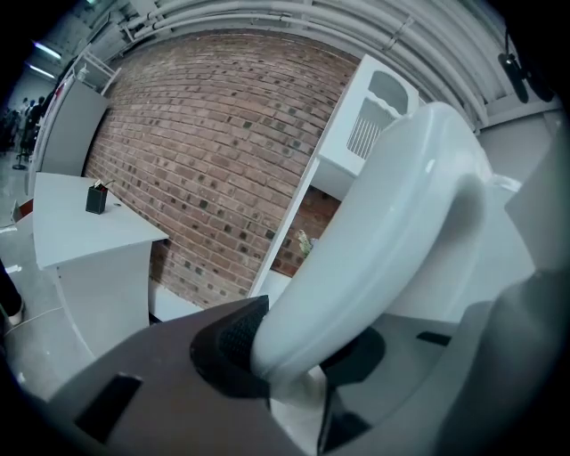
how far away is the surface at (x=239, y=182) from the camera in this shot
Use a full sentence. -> Relative to the camera, the surface at (x=239, y=182) sits at a depth of 0.643 m.
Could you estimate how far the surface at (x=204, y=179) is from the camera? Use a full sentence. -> The camera is separated from the surface at (x=204, y=179) by 0.632 m.
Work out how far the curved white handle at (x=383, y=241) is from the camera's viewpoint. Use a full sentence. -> As far as I can tell, the curved white handle at (x=383, y=241) is 0.039 m from the camera.
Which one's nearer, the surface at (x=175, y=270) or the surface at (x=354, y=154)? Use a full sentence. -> Between the surface at (x=175, y=270) and the surface at (x=354, y=154), the lens is nearest to the surface at (x=354, y=154).
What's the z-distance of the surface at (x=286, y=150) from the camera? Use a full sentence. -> Seen from the camera, the surface at (x=286, y=150) lies at a depth of 0.636 m.
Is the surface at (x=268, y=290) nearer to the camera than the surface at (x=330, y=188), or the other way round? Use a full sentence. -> Of the two, the surface at (x=330, y=188) and the surface at (x=268, y=290), the one nearest the camera is the surface at (x=330, y=188).
